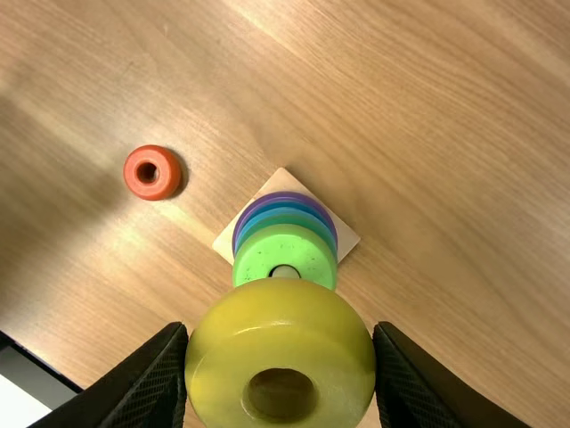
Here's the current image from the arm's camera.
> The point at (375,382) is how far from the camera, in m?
0.093 metres
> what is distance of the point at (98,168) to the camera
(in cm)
28.6 centimetres
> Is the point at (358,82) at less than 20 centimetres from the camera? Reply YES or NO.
NO
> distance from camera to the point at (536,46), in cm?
26.6 centimetres
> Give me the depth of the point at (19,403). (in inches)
12.5 inches
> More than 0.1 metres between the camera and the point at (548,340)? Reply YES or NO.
YES
